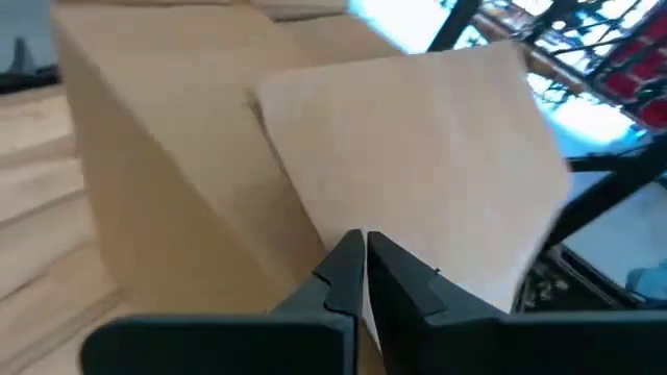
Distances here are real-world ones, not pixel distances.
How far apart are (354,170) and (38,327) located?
34.7cm

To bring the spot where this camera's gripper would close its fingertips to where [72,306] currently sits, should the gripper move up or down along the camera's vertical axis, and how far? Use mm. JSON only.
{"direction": "down", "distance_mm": 92}

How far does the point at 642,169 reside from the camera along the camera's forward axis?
1.574 ft

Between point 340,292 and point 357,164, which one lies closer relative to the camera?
point 340,292

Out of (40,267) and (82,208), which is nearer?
(40,267)

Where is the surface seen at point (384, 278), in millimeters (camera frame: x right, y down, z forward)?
(11, 21, 81)

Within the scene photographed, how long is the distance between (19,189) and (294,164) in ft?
1.367

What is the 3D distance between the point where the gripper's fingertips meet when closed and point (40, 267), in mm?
376

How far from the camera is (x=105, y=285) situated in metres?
0.340

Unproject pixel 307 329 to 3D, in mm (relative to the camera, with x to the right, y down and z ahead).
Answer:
(-3, 14, 34)

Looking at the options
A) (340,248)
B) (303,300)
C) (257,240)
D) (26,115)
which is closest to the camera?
(303,300)

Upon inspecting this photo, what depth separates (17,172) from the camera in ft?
1.241

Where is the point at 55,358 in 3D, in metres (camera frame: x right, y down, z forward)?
(-0.244, 0.147, 0.291)

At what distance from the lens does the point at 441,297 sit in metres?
0.064

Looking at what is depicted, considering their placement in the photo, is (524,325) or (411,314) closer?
(524,325)

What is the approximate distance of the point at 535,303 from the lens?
0.694 m

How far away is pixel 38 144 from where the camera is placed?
0.410 meters

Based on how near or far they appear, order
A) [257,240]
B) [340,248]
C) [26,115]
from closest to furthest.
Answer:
[340,248], [257,240], [26,115]

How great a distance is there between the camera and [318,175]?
12.3cm

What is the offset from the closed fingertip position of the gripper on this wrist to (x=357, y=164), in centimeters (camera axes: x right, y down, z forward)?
(-0.2, -2.9, 2.2)

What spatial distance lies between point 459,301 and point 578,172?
608 mm

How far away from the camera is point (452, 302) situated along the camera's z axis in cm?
6.2

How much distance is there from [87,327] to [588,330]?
0.397 meters

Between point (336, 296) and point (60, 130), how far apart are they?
523 mm

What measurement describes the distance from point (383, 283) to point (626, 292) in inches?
31.40

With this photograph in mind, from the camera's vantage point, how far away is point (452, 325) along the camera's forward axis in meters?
0.048

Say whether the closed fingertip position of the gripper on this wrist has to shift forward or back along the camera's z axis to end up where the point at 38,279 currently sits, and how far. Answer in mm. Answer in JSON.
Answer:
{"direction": "forward", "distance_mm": 212}
